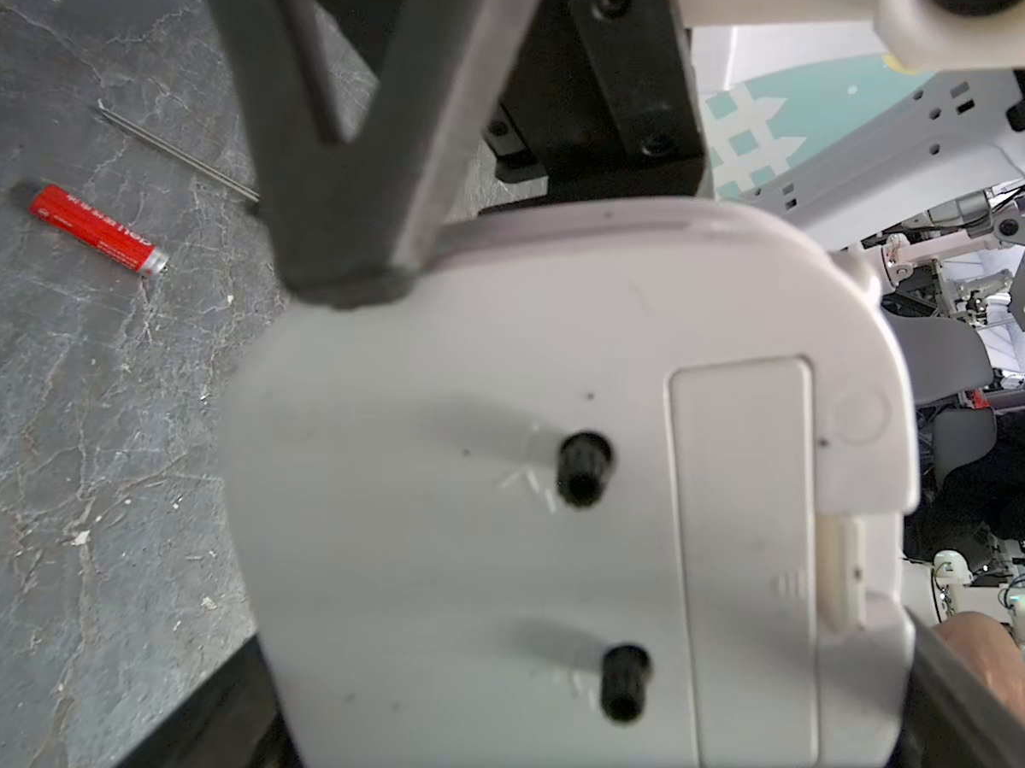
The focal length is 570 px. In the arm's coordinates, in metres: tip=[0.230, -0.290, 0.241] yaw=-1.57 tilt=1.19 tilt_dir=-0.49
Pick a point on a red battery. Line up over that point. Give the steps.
Red battery: pixel (57, 207)
Spot straight below the gripper: (581, 647)
Error right in the image: about -0.080 m
Error up in the image: about 0.147 m
Image right, in the arm's axes = (cos(yaw), sin(yaw)) = (cos(-1.57), sin(-1.57)) = (0.001, -1.000)
Image up, in the arm's axes = (-sin(yaw), cos(yaw)) = (1.000, 0.001)
Move = error right * image right + error up * image up = -0.080 * (0.001, -1.000) + 0.147 * (1.000, 0.001) = (0.147, 0.080) m
Target = tip + move = (0.230, -0.290) + (0.147, 0.080) = (0.377, -0.210) m
Distance to move = sqrt(0.147^2 + 0.080^2) = 0.167 m
Lined up before moving (within 0.02 m)? 0.167 >= 0.02, so no
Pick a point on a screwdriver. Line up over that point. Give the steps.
Screwdriver: pixel (114, 118)
Spot straight below the gripper: (581, 647)
Error right in the image: about -0.076 m
Error up in the image: about 0.201 m
Image right, in the arm's axes = (cos(yaw), sin(yaw)) = (cos(-1.57), sin(-1.57)) = (0.001, -1.000)
Image up, in the arm's axes = (-sin(yaw), cos(yaw)) = (1.000, 0.001)
Move = error right * image right + error up * image up = -0.076 * (0.001, -1.000) + 0.201 * (1.000, 0.001) = (0.201, 0.076) m
Target = tip + move = (0.230, -0.290) + (0.201, 0.076) = (0.431, -0.214) m
Distance to move = sqrt(0.201^2 + 0.076^2) = 0.215 m
Lined up before moving (within 0.02 m)? 0.215 >= 0.02, so no
